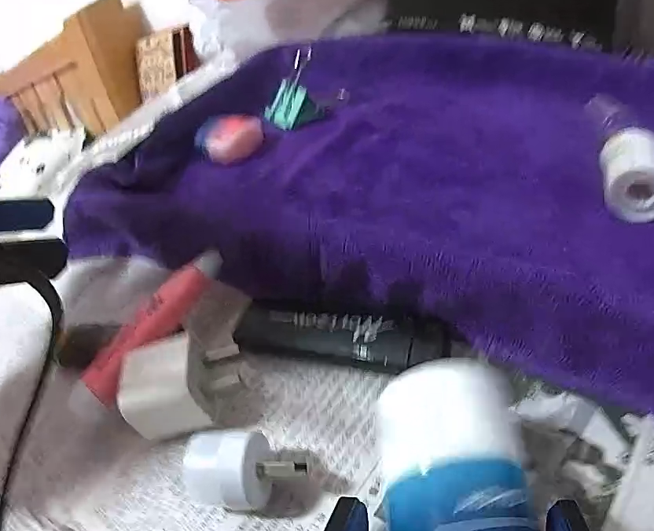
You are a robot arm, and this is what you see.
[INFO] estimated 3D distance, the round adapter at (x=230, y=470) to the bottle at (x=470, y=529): 6.9 centimeters
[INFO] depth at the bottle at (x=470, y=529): 8.3 centimeters
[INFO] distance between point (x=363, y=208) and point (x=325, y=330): 7.5 centimeters
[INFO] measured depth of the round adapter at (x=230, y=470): 12.3 centimeters
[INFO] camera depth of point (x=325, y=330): 16.5 centimeters
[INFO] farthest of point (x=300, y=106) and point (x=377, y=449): point (x=300, y=106)
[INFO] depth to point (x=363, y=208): 22.0 centimeters
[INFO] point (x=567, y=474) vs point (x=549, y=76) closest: point (x=567, y=474)
